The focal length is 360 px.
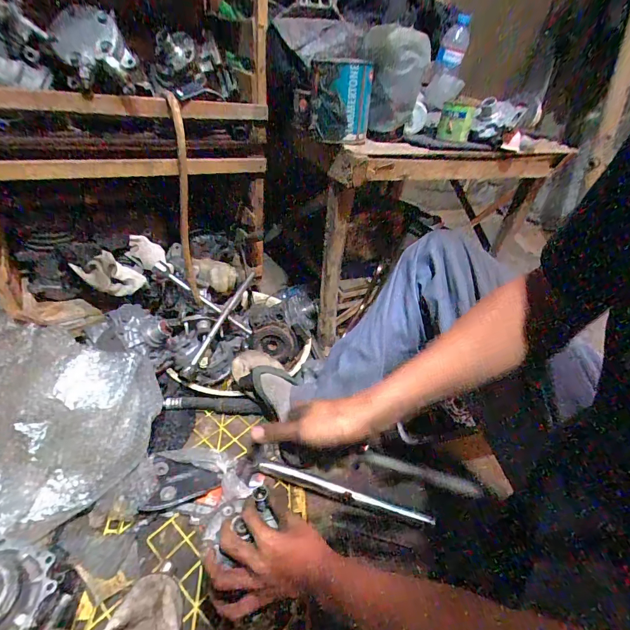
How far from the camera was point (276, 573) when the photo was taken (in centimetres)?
40.7

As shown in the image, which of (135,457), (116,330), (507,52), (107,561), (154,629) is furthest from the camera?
(507,52)

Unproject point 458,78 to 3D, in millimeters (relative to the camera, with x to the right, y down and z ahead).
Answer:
(358, -588, 894)

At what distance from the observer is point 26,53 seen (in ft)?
1.948

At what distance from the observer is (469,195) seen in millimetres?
841

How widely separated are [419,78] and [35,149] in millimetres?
715

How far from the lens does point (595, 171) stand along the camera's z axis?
1.226m

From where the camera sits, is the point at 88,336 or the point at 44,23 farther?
the point at 88,336

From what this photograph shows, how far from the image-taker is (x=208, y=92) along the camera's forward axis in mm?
712

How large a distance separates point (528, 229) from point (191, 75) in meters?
1.223

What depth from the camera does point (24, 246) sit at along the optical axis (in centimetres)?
78.1

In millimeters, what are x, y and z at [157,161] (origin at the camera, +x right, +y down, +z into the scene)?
(-319, -311, 726)

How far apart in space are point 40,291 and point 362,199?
77.6cm

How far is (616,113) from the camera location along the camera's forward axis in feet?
3.711

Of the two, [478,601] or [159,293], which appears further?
[159,293]

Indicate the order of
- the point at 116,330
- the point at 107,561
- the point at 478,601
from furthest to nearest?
the point at 116,330, the point at 107,561, the point at 478,601

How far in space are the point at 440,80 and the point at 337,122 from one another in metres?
0.450

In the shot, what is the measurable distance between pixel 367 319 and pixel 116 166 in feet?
1.875

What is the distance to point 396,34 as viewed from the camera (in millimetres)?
582

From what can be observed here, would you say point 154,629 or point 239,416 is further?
point 239,416

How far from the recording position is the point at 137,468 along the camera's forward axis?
62.9 cm

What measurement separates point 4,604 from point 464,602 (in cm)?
49.0

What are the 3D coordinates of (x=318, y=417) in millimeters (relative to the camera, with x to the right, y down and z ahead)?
(4, 106, 372)
